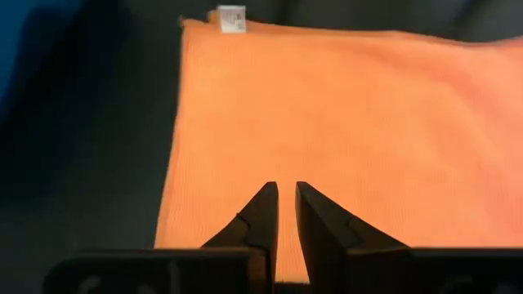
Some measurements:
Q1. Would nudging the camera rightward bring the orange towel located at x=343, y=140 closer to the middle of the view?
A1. Yes

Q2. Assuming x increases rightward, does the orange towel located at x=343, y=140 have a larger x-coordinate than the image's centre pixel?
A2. Yes

